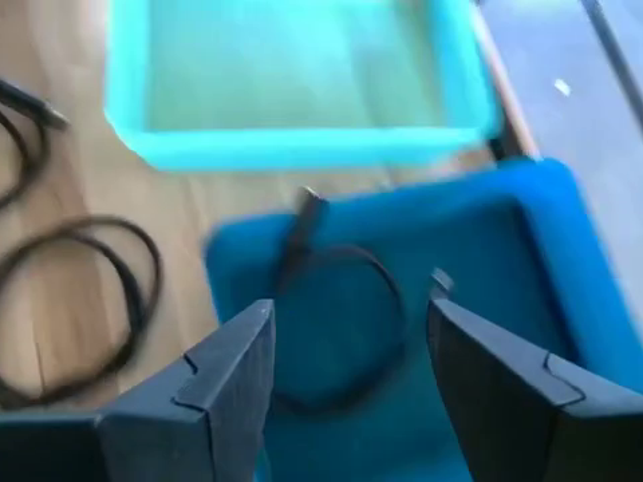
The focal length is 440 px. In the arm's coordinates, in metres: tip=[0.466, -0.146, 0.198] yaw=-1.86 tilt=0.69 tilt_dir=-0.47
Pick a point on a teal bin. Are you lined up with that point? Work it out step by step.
Teal bin: at (259, 85)
Going straight down, the gripper lands at: (289, 358)
Error right in the picture: about -0.030 m
Error up in the picture: about 0.209 m
Picture right, in the arm's axes = (cos(yaw), sin(yaw)) = (cos(-1.86), sin(-1.86)) = (-0.285, -0.958)
Picture up, in the arm's axes = (-sin(yaw), cos(yaw)) = (0.958, -0.285)
Move = error right * picture right + error up * picture up = -0.030 * (-0.285, -0.958) + 0.209 * (0.958, -0.285) = (0.209, -0.031) m
New position = tip + move = (0.466, -0.146) + (0.209, -0.031) = (0.675, -0.177) m
Length of the move = sqrt(0.209^2 + (-0.031)^2) = 0.211 m
Lined up (within 0.02 m)? 0.211 >= 0.02, so no
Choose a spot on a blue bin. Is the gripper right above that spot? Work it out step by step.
Blue bin: at (300, 146)
Going straight down, the gripper lands at: (289, 358)
Error right in the picture: about 0.000 m
Error up in the picture: about 0.131 m
Picture right, in the arm's axes = (cos(yaw), sin(yaw)) = (cos(-1.86), sin(-1.86)) = (-0.285, -0.958)
Picture up, in the arm's axes = (-sin(yaw), cos(yaw)) = (0.958, -0.285)
Move = error right * picture right + error up * picture up = 0.000 * (-0.285, -0.958) + 0.131 * (0.958, -0.285) = (0.125, -0.037) m
New position = tip + move = (0.466, -0.146) + (0.125, -0.037) = (0.591, -0.183) m
Length of the move = sqrt(0.125^2 + (-0.037)^2) = 0.130 m
Lined up (within 0.02 m)? 0.130 >= 0.02, so no
